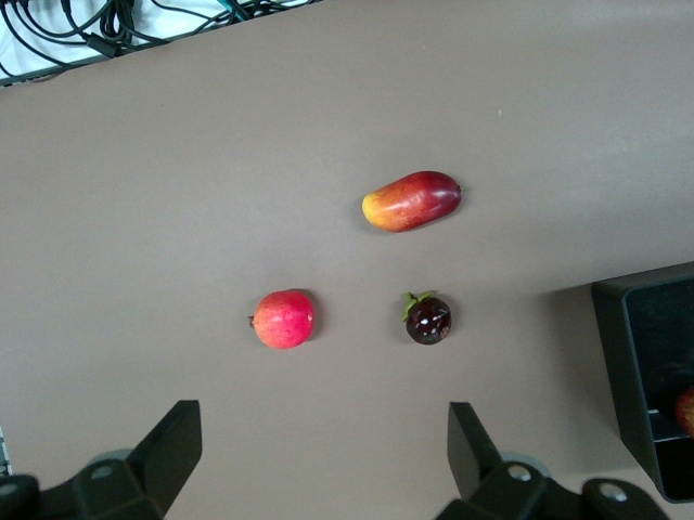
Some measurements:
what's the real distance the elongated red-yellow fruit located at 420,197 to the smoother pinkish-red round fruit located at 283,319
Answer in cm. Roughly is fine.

23 centimetres

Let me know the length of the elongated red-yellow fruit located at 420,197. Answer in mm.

116 millimetres

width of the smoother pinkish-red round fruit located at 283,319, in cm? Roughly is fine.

8 centimetres

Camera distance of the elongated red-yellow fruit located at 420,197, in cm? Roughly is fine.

50 centimetres

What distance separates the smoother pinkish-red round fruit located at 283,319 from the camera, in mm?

530 millimetres

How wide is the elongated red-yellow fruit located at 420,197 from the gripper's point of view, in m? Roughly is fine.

0.06 metres

